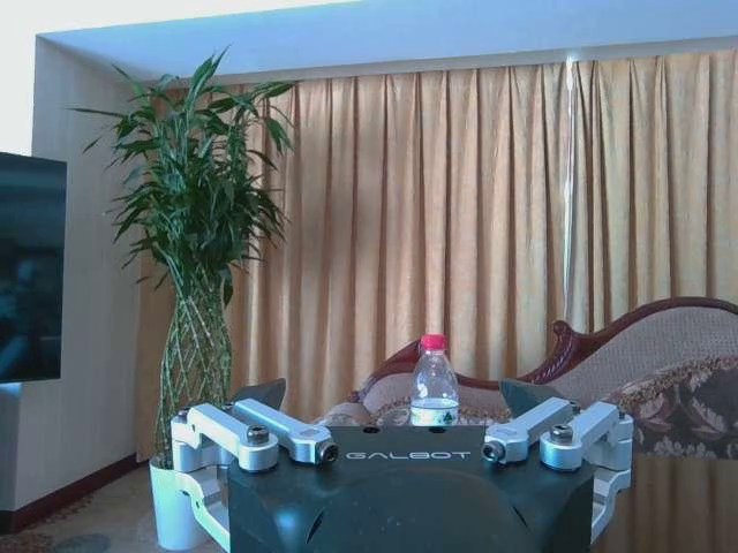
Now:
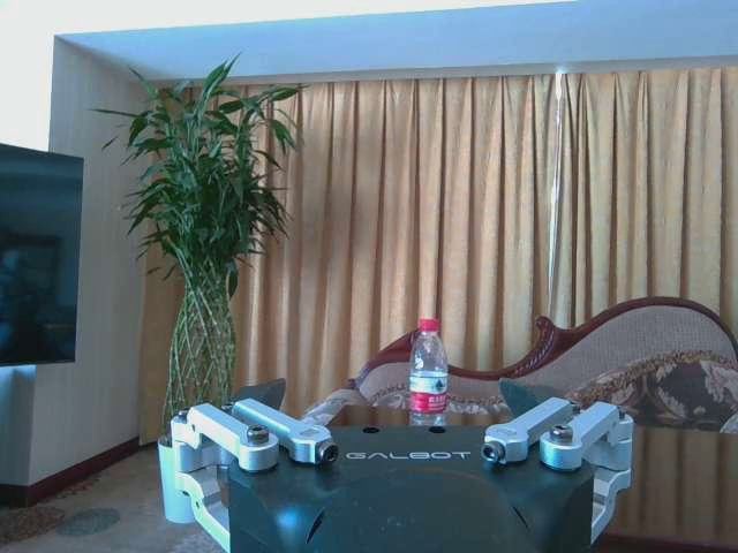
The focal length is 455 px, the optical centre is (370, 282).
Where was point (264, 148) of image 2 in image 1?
[260, 148]
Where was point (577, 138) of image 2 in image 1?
[590, 129]
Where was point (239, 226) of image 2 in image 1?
[231, 230]
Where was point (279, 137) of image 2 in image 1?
[274, 136]
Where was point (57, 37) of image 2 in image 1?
[38, 37]
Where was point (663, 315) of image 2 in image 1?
[693, 317]
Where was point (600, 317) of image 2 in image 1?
[623, 320]
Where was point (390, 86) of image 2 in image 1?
[391, 81]
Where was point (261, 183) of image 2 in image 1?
[255, 185]
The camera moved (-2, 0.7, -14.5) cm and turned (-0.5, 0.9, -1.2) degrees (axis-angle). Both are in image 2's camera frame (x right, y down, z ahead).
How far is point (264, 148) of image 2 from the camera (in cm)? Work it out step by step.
In image 1: (260, 148)
Lens distortion: small
Without the rotation = (260, 148) rotated by (0.5, -0.9, 1.2) degrees = (255, 141)
Shift in x = 255 − 264 = -9 px, too small to triangulate
Estimated depth ≈ 283.5 cm
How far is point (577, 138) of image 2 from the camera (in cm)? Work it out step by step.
In image 1: (590, 129)
Lens distortion: small
Without the rotation = (590, 129) rotated by (0.5, -0.9, 1.2) degrees = (585, 130)
Shift in x = 585 − 577 = 8 px, too small to triangulate
Estimated depth ≈ 257.5 cm
